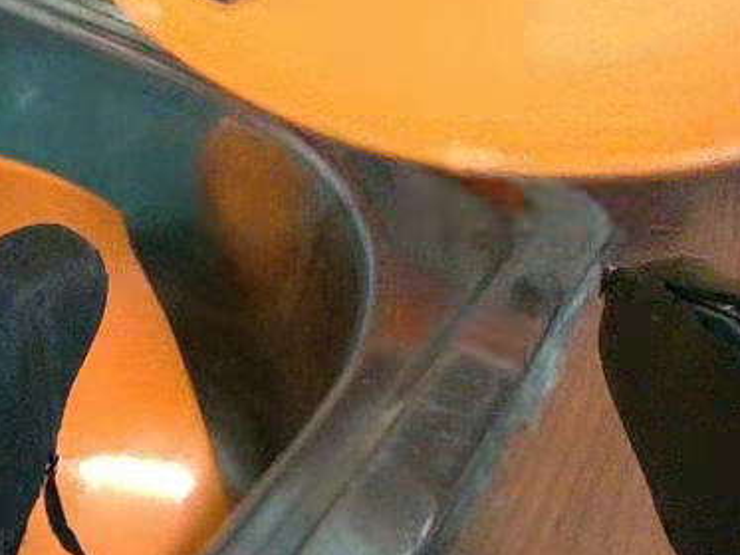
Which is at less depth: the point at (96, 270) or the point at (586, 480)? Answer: Out of the point at (96, 270) and the point at (586, 480), closest to the camera is the point at (96, 270).
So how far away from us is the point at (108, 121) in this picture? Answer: Along the camera's viewing axis, the point at (108, 121) is 30.7 centimeters out.
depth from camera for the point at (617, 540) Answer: The camera is separated from the point at (617, 540) by 17.1 centimeters.
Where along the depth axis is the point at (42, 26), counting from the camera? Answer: From the look of it, the point at (42, 26) is 30.0 centimeters from the camera.
